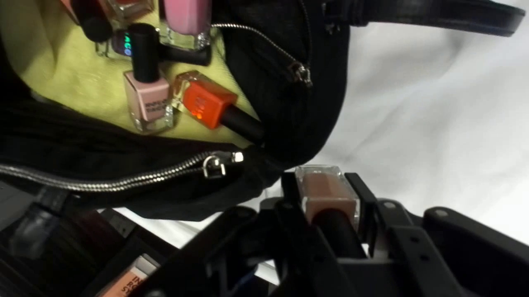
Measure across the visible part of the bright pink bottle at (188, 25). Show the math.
Actual size ≈ 3.4 cm
Opposite edges: (160, 25), (210, 25)
Size in the image = 210 - 160 = 50 px
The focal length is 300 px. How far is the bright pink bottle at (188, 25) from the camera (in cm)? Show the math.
Distance = focal length * actual size / size in the image = 300 * 3.4 / 50 = 20.4 cm
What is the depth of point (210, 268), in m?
0.092
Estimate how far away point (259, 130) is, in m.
0.234
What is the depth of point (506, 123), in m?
0.272
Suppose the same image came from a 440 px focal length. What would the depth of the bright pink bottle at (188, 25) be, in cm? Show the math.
Distance = focal length * actual size / size in the image = 440 * 3.4 / 50 = 29.9 cm
